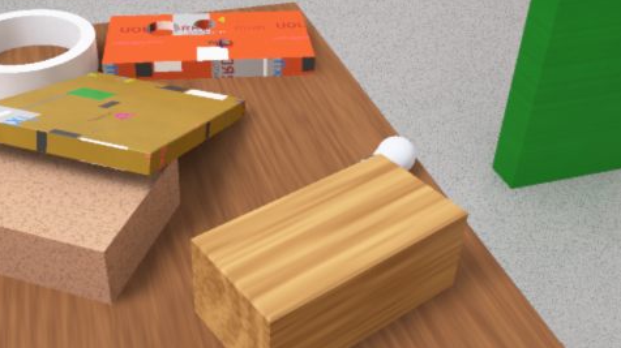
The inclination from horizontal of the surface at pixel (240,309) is 90 deg.
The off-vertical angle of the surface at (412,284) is 0 deg.
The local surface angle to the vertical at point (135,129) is 71 deg.
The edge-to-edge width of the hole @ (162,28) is 25 millimetres.
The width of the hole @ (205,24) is 17 millimetres.
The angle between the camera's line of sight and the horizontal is 37 deg.
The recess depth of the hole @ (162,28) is 7 millimetres.
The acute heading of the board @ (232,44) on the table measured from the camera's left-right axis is 8 deg.
